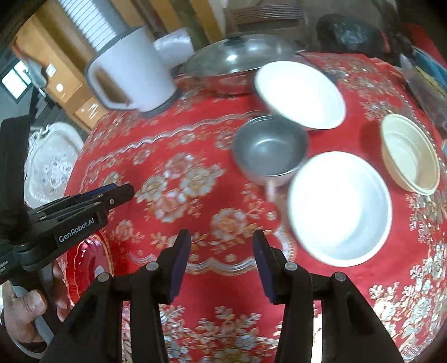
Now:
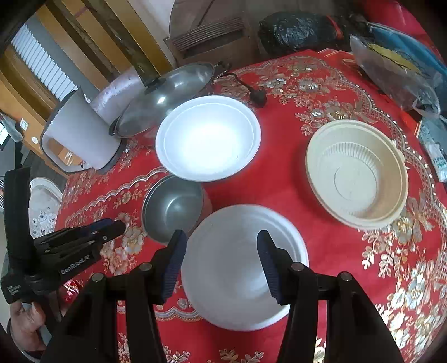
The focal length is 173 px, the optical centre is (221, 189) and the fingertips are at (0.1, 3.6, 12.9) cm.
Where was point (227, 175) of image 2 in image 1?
[325, 128]
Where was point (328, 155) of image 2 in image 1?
[389, 137]
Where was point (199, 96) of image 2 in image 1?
[288, 61]
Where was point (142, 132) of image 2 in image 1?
[218, 76]
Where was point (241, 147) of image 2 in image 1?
[329, 111]
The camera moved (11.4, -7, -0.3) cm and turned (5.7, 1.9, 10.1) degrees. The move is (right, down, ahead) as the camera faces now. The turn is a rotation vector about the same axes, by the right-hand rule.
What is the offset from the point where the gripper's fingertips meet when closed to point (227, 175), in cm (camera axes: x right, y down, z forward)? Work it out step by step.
Match in image 1: (325, 128)
Lens distortion: too large to triangulate
Depth by eye ~ 20.7 cm
Right of the camera = (x - centre x) * depth / focal length = (227 - 221) * 20.7 / 173 = 0.7 cm
Down from the camera = (y - centre y) * depth / focal length = (175 - 189) * 20.7 / 173 = -1.7 cm
Offset = (right, down, depth) - fingertips = (0.7, -1.7, 20.7) - (0.1, 3.6, 12.9) = (0.6, -5.3, 7.8) cm
Between the fingers? no
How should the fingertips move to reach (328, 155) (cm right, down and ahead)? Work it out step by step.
Match in image 1: (389, 137)
Lens distortion: too large to triangulate
Depth by eye ~ 20.4 cm
Right of the camera ~ 14.8 cm
Down from the camera ~ -4.8 cm
Offset = (right, down, depth) - fingertips = (14.8, -4.8, 20.4) - (0.1, 3.6, 12.9) = (14.7, -8.4, 7.5) cm
Between the fingers? no
